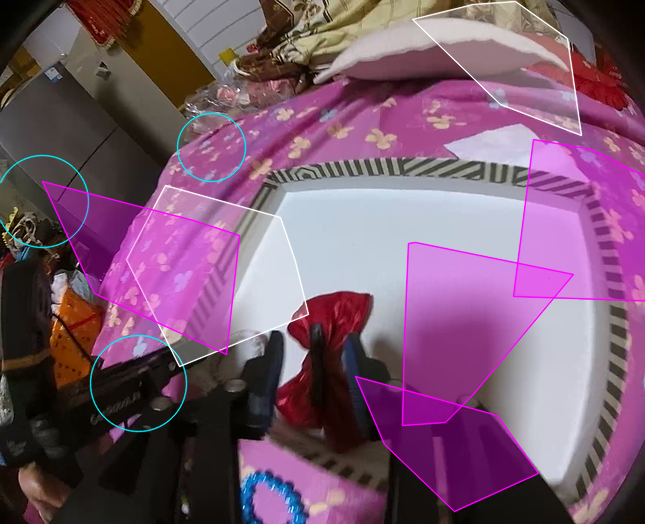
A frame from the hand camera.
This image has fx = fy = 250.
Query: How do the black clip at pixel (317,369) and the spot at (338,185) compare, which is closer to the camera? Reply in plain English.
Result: It looks like the black clip at pixel (317,369) is nearer.
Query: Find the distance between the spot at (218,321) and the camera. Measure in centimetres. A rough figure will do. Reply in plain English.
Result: I'd say 23 centimetres.
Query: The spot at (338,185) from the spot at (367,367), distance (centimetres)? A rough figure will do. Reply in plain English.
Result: About 20 centimetres, straight-line.
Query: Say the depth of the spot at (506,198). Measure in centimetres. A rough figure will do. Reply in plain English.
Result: Somewhere near 16 centimetres.
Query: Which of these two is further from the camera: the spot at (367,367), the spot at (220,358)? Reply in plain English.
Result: The spot at (220,358) is deeper.
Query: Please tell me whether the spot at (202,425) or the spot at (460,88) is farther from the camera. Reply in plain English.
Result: The spot at (460,88) is deeper.
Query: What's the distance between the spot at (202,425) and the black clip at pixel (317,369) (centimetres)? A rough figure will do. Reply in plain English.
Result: Just about 10 centimetres.
